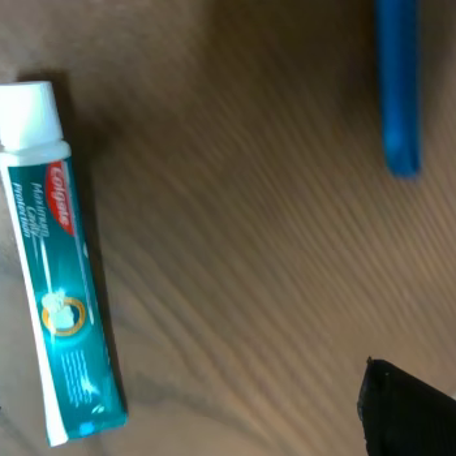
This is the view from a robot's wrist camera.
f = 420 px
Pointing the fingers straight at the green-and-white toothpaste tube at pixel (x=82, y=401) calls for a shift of 3.4 centimetres left and 6.2 centimetres down.
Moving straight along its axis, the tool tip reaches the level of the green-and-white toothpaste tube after 5.2 centimetres.
